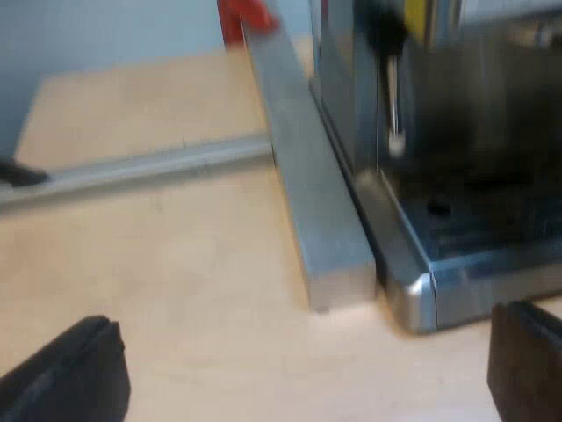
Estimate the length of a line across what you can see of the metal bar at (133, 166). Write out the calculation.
Actual size ≈ 2.5 cm
Edge pixels: (132, 157), (136, 180)
Size in pixels = sqrt((136 - 132)^2 + (180 - 157)^2) = 23 px
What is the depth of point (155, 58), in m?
0.733
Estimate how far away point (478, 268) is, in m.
0.363
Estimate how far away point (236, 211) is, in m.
0.503
